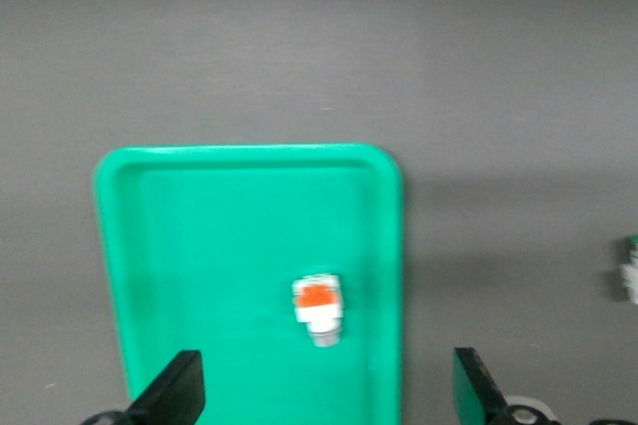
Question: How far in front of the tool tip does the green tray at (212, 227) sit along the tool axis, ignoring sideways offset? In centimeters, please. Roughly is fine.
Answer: Depth-wise, along the approach, the green tray at (212, 227) lies in front of the fingers by 24 cm.

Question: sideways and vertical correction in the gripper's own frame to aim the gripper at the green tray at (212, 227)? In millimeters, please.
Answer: The in-plane displacement from the gripper axis to the green tray at (212, 227) amounts to 126 mm left and 29 mm up.

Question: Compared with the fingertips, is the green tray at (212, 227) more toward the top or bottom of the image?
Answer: The green tray at (212, 227) is nearer the top of the image than the fingertips.

